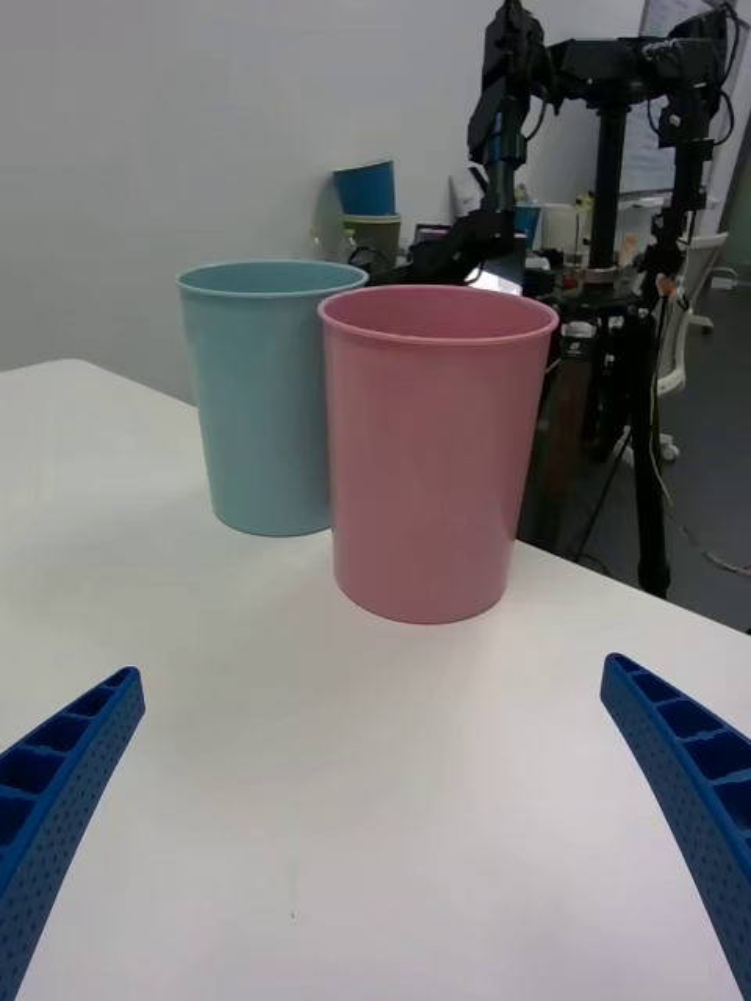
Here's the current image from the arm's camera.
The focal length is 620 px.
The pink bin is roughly 5.6 inches across.
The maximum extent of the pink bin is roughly 10.3 inches.
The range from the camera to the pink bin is 15.1 inches.
